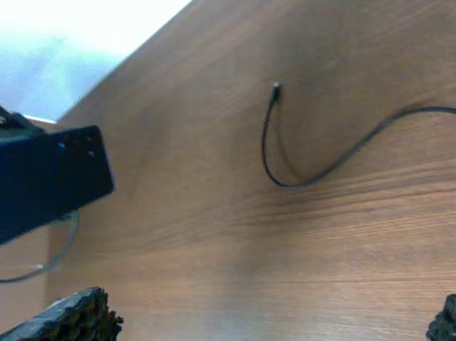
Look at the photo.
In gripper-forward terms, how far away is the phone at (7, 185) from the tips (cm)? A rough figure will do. 18 cm
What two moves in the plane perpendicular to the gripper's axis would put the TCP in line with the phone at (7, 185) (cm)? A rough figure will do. left: 22 cm, down: 5 cm
